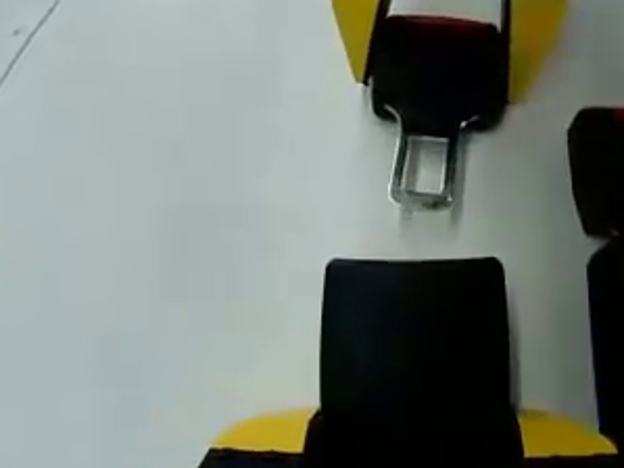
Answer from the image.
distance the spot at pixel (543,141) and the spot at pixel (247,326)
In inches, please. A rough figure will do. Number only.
5
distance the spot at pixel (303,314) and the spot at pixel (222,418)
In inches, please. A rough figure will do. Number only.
2
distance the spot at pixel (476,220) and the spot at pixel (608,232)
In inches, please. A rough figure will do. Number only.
2
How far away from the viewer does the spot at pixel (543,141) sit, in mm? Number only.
157
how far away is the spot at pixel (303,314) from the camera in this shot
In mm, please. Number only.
150
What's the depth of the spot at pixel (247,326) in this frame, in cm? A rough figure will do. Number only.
15
